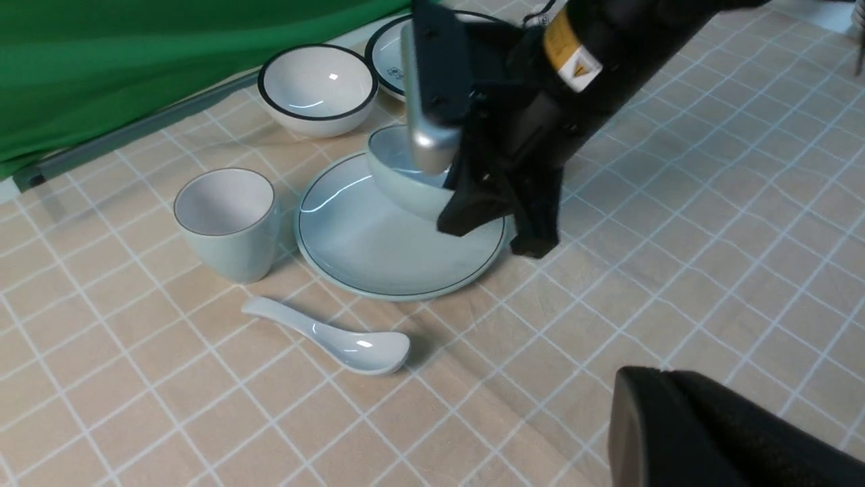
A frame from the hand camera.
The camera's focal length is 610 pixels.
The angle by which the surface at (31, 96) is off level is 90°.
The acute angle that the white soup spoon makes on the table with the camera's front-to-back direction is 73°.
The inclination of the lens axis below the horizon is 49°.
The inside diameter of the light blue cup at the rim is 2.6 in.
